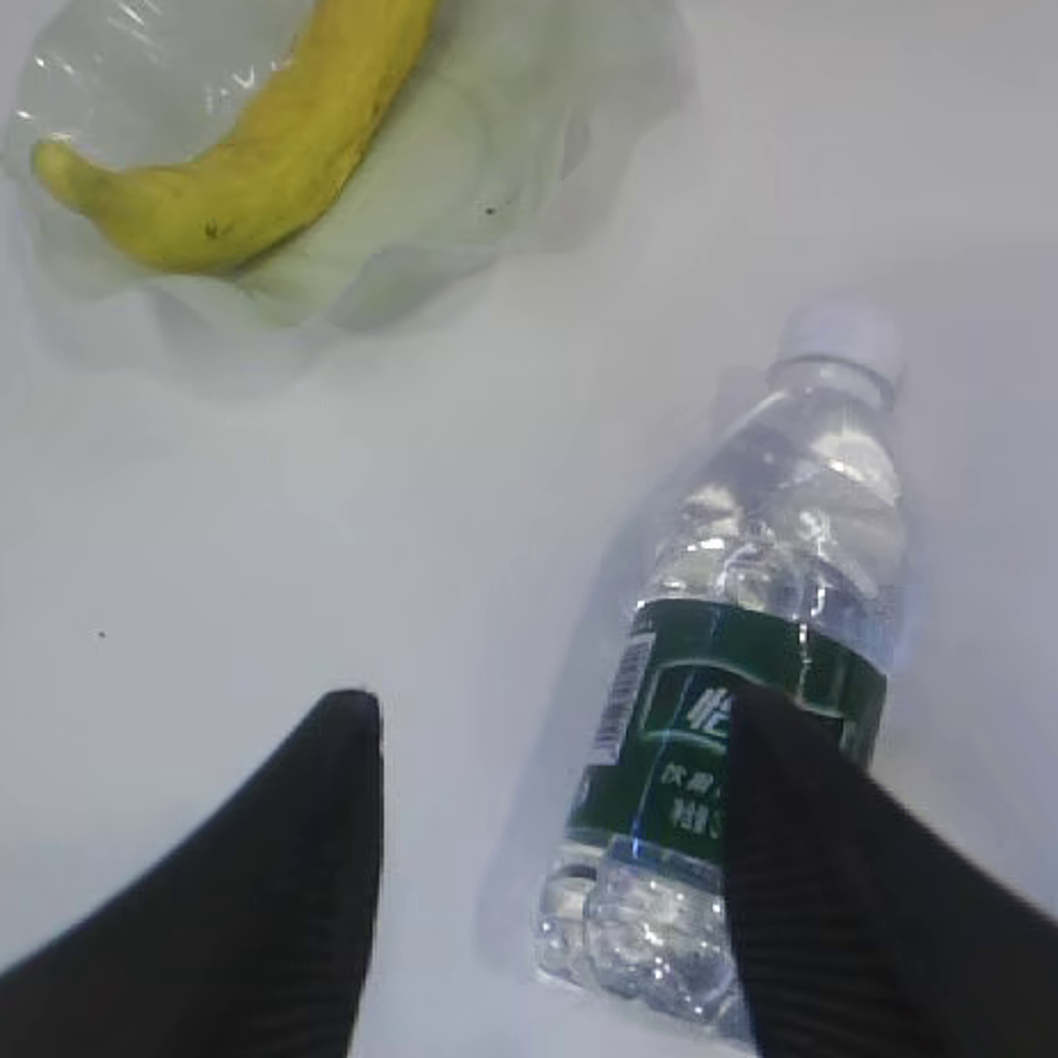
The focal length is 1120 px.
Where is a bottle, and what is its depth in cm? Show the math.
Position in the image: (773, 590)
Endpoints: (643, 1004), (879, 317)
Size in the image = sqrt((879 - 643)**2 + (1004 - 317)**2) = 726 px
Physical size ~ 17.4 cm
Distance = focal length * physical size / size in the image = 1120 * 17.4 / 726 = 26.8 cm
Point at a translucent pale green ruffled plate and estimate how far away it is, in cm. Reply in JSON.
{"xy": [556, 58], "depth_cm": 39.6}
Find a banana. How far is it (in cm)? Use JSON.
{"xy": [204, 213], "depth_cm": 35.6}
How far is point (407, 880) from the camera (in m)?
0.29
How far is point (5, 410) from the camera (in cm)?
39.7
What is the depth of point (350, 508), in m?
0.35
